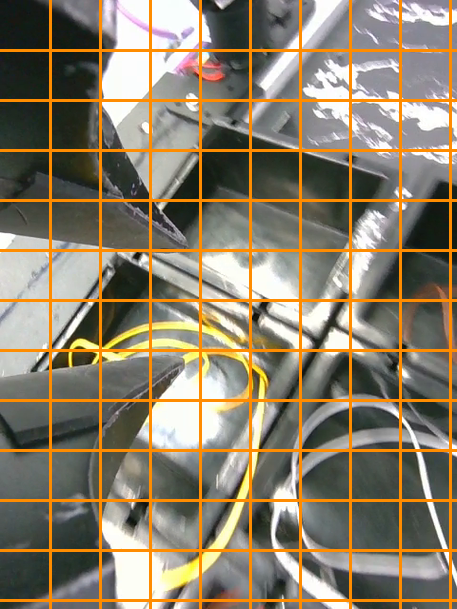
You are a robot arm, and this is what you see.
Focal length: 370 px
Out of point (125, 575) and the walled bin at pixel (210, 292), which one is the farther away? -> walled bin at pixel (210, 292)
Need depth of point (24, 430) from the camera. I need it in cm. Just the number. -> 6.4
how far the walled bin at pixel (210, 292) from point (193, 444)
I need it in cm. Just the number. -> 11.4
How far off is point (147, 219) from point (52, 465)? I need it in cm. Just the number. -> 6.8
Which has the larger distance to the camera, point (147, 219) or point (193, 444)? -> point (193, 444)
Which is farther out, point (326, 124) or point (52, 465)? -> point (326, 124)
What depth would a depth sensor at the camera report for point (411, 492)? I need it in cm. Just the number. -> 22.5
